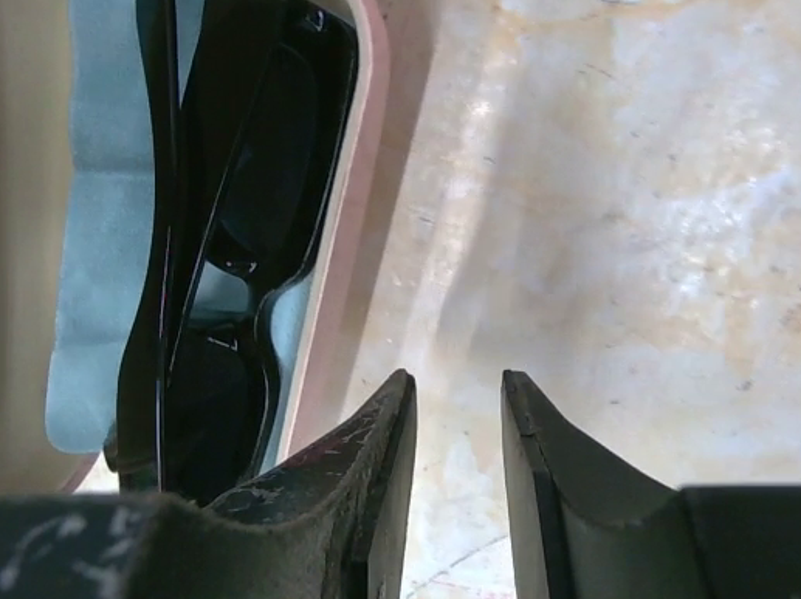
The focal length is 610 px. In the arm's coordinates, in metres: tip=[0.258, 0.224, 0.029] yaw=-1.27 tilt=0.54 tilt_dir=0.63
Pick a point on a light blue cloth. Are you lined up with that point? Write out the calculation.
Light blue cloth: pixel (110, 205)
Where the gripper would land: (475, 347)
Gap right in the picture: about -0.082 m
Gap up in the picture: about 0.041 m
Picture right, in the arm's axes = (cos(yaw), sin(yaw)) = (cos(-1.27), sin(-1.27)) = (0.296, -0.955)
Picture up, in the arm's axes = (-sin(yaw), cos(yaw)) = (0.955, 0.296)
Move = gap right * picture right + gap up * picture up = -0.082 * (0.296, -0.955) + 0.041 * (0.955, 0.296) = (0.015, 0.090) m
Goal = tip + move = (0.258, 0.224) + (0.015, 0.090) = (0.273, 0.314) m
Length of the move = sqrt(0.015^2 + 0.090^2) = 0.091 m
Lined up (within 0.02 m)? 0.091 >= 0.02, so no
